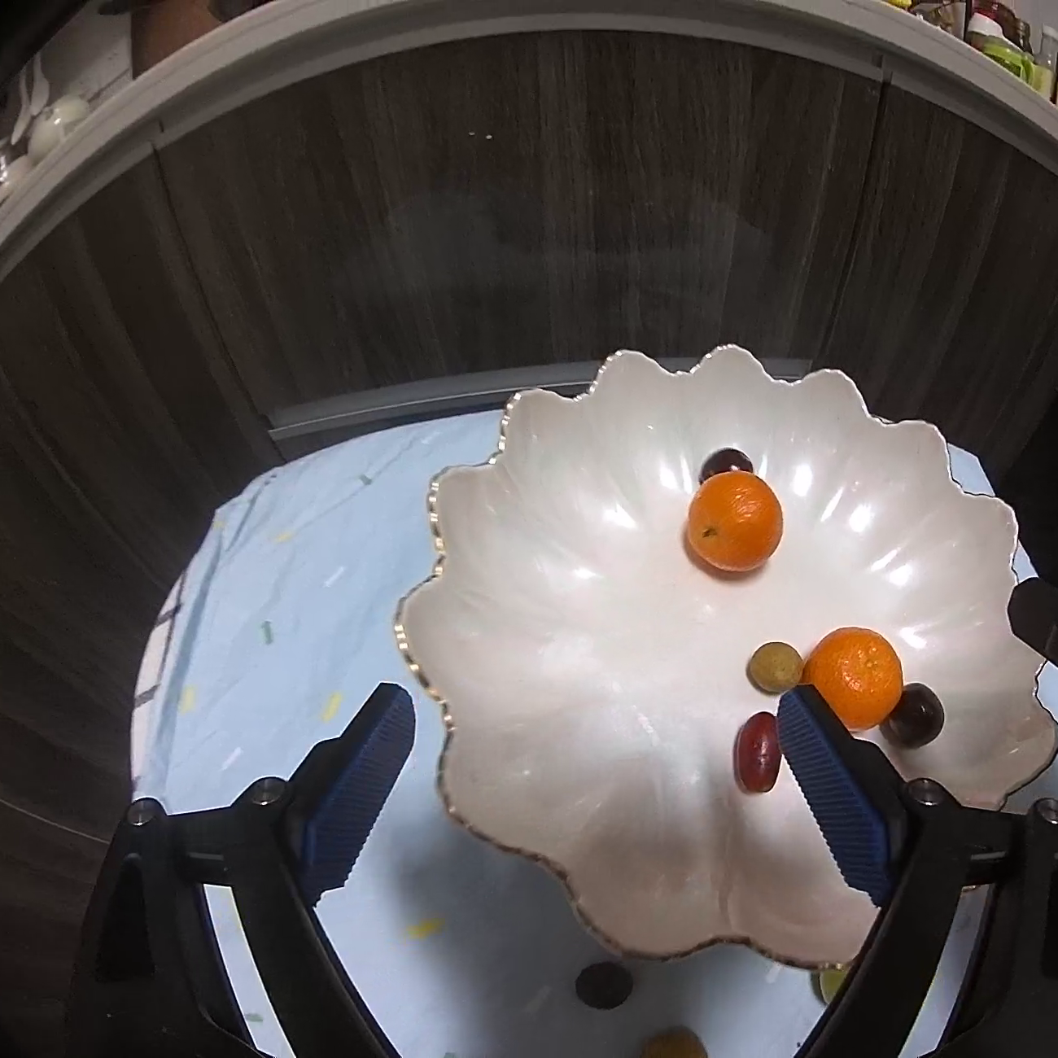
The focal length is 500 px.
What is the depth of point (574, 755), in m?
0.19
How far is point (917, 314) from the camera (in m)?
0.41
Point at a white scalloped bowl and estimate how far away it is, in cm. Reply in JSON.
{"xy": [581, 659], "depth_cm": 22.1}
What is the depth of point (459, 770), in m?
0.14
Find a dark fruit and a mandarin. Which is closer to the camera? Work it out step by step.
Dark fruit: at (915, 721), depth ≈ 17.6 cm
Mandarin: at (734, 516), depth ≈ 21.7 cm
Comparison: 17.6 < 21.7
Closer: dark fruit
